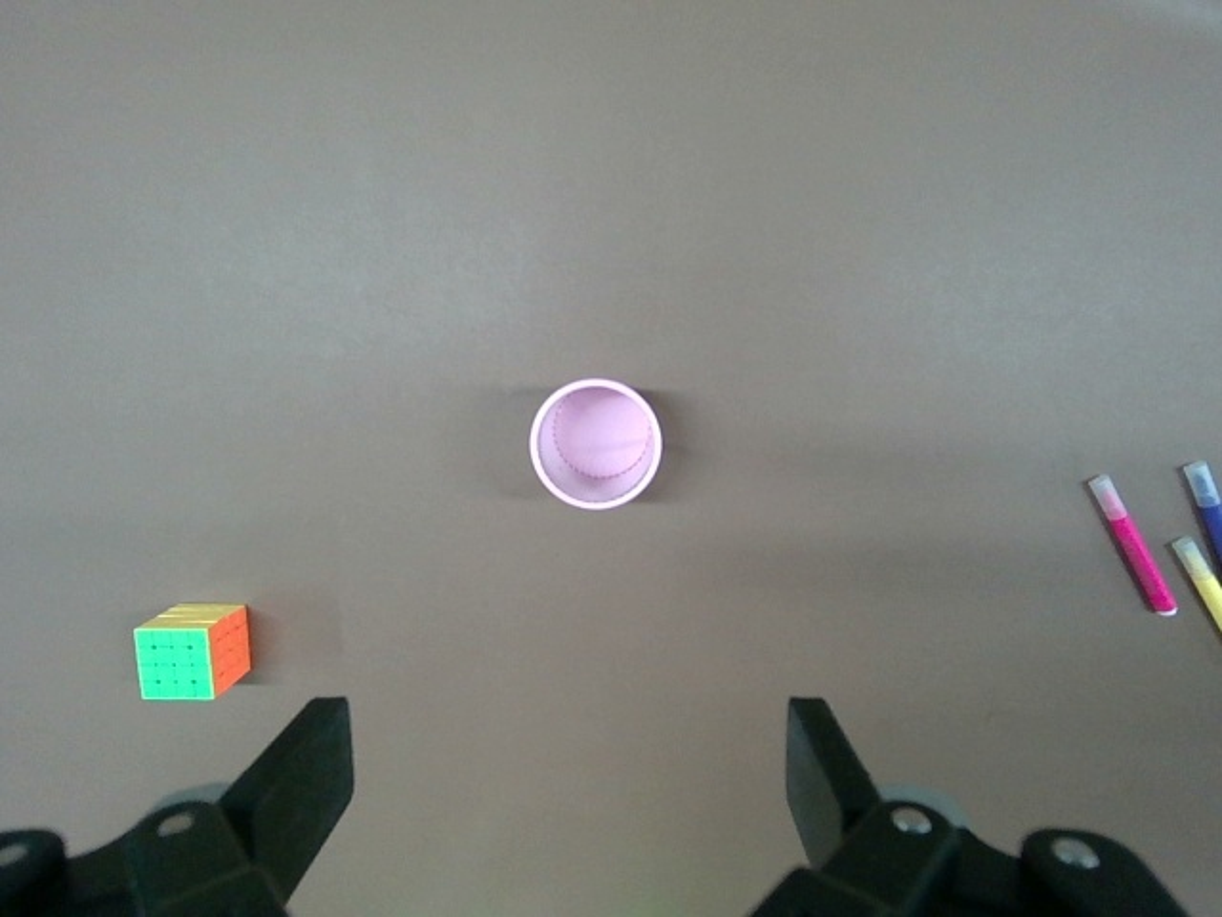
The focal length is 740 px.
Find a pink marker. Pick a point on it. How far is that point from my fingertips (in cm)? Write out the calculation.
Where the fingertips would meet: at (569, 746), depth ≈ 16.4 cm
Pink marker: at (1121, 524), depth ≈ 59.7 cm
Ahead = object depth - fingertip depth = 59.7 - 16.4 = 43.3 cm
Right of the fingertips ≈ 42.2 cm
Down from the fingertips ≈ -1.5 cm
Total distance = sqrt(ahead^2 + right^2 + down^2) = sqrt(43.3^2 + 42.2^2 + (-1.5)^2) = 60.5 cm
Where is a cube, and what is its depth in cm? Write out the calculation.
Pixel: (193, 650)
Opposite edges: (191, 604), (191, 698)
Apparent span = 698 - 604 = 94 px
Actual span ≈ 7.7 cm
Distance from the camera = focal length * actual span / apparent span = 740 * 7.7 / 94 = 60.6 cm
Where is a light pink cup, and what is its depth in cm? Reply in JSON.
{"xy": [596, 434], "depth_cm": 60.0}
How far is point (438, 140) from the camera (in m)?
0.572
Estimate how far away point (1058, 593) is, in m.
0.616
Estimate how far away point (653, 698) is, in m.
0.637
